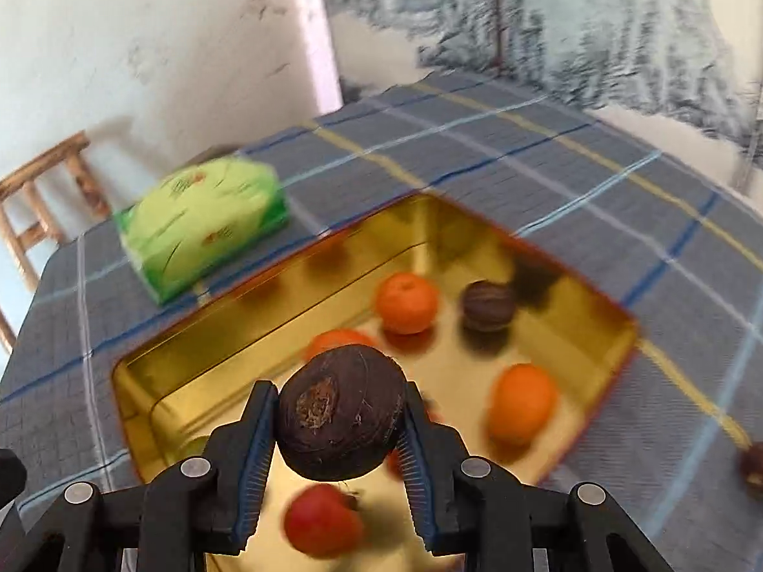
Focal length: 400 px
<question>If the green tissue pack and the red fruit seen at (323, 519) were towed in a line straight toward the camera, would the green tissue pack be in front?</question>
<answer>No</answer>
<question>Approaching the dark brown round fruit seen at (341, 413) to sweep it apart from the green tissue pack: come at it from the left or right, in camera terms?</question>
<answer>Left</answer>
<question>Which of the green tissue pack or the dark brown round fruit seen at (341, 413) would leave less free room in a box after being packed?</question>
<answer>The green tissue pack</answer>
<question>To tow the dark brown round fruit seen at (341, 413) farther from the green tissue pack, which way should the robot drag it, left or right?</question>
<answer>Right</answer>
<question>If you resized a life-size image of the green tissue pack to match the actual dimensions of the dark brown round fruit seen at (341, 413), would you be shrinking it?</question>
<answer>Yes</answer>
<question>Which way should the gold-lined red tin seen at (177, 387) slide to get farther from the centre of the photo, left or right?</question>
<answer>Left</answer>
